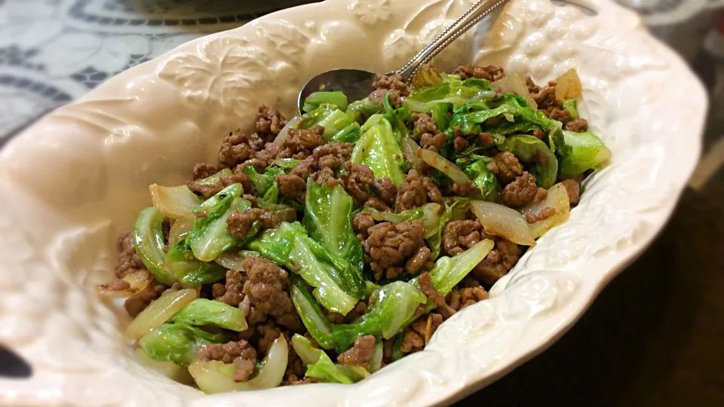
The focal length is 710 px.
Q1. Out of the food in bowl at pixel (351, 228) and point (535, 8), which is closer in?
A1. The food in bowl at pixel (351, 228).

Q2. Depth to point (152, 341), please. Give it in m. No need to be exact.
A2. 0.29 m.

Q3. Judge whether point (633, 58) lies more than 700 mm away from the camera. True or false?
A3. False.

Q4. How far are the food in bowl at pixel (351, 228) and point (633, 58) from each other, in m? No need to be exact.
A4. 0.16 m.

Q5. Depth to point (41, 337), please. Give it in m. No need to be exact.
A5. 0.25 m.

